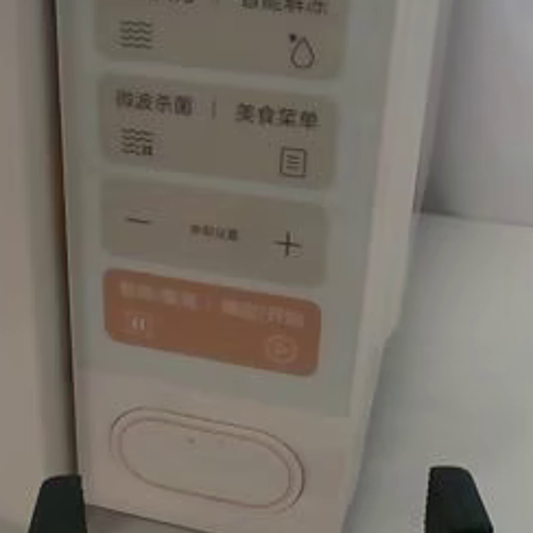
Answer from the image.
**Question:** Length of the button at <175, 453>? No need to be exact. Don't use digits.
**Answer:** Six centimetres

